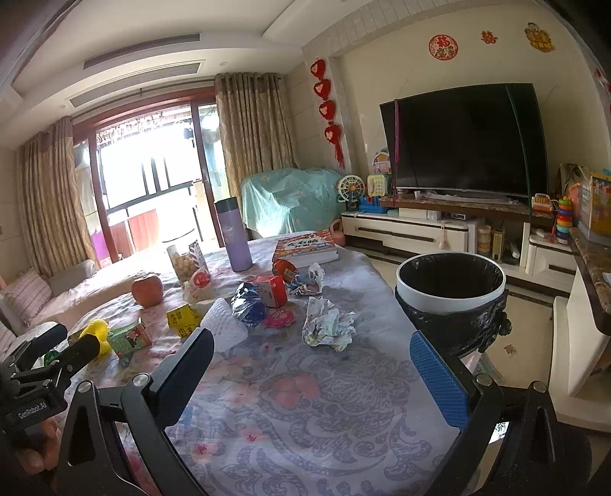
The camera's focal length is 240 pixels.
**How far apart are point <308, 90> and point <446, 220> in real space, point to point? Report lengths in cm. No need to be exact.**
Estimated: 198 centimeters.

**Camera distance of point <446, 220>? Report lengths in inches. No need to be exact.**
Roughly 50 inches.

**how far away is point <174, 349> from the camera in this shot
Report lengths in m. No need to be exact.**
0.31 meters from the camera.

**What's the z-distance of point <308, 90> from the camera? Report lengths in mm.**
Maybe 2054 millimeters.

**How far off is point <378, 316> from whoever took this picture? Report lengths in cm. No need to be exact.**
Approximately 31 centimeters.

